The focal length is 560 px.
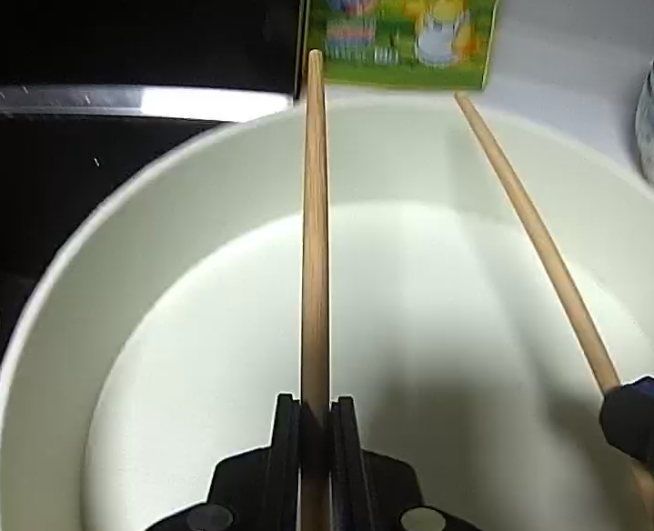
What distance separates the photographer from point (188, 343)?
217mm

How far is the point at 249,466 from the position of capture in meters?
0.096

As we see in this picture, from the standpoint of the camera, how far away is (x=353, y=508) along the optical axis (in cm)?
8.1

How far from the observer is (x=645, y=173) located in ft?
1.108

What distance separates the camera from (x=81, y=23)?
0.284 meters

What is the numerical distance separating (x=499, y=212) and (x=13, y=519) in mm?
241

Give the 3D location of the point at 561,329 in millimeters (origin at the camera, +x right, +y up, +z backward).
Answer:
(108, -29, -239)

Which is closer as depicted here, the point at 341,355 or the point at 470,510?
the point at 470,510

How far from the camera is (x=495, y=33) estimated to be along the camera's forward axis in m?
0.358

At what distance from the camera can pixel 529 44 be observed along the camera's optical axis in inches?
14.26

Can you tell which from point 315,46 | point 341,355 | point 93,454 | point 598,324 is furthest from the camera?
point 315,46

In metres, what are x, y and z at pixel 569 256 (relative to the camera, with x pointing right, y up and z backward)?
(0.121, 0.005, -0.259)

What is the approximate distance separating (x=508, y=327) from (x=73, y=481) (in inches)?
7.42

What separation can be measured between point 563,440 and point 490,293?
0.074 metres

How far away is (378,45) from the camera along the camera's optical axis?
0.335m

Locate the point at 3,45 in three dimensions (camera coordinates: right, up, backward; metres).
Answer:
(-0.206, 0.142, -0.293)

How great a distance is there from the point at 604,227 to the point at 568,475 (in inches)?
4.50

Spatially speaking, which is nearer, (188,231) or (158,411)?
(158,411)

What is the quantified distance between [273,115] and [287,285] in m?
0.072

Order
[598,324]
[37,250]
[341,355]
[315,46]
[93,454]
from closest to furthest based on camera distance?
[93,454], [341,355], [598,324], [37,250], [315,46]

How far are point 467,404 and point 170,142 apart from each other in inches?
8.64

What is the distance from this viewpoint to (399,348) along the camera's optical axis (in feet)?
0.739

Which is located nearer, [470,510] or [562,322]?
[470,510]
